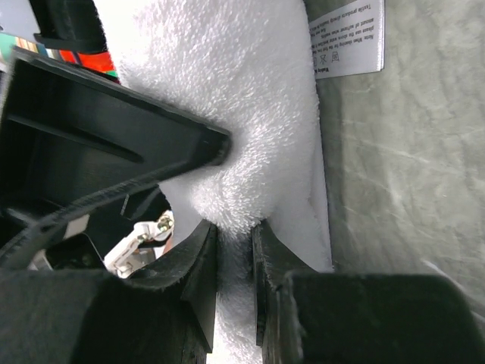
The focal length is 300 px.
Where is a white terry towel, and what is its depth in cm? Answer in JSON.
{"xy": [229, 61], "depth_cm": 11.0}
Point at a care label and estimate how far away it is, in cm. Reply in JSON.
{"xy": [347, 36], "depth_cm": 11.3}
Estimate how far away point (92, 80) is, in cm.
10.4
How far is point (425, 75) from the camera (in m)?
0.086
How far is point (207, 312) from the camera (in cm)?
9.4
